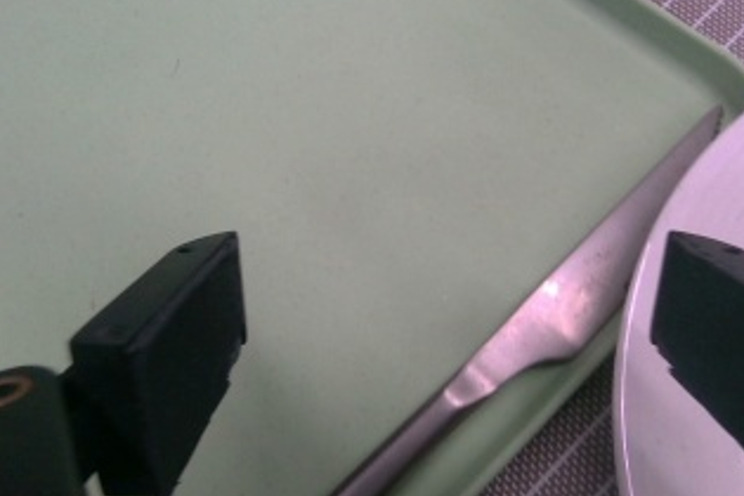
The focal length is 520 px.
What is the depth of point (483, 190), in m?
0.170
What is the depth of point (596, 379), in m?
0.151
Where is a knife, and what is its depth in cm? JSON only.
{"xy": [549, 329], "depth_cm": 15.2}
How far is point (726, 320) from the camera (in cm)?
7.9
